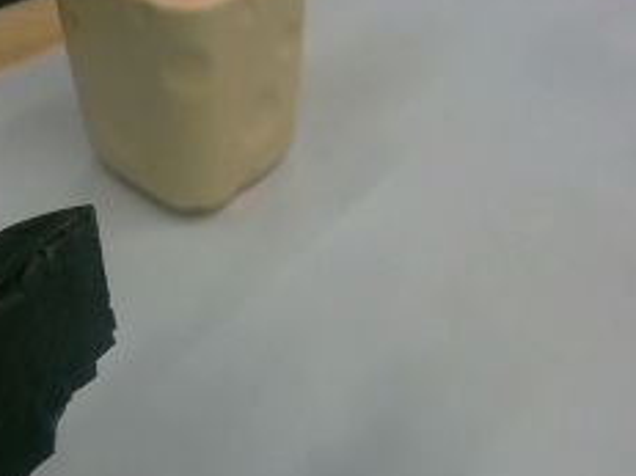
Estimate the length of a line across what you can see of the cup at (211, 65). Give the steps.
Real size ≈ 9.7 cm
Endpoints: (71, 60), (299, 69)
Size in pixels = √((299 - 71)² + (69 - 60)²) = 228 px
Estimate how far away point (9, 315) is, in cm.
6.7
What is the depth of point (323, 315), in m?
0.26
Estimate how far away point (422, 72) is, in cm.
39.6
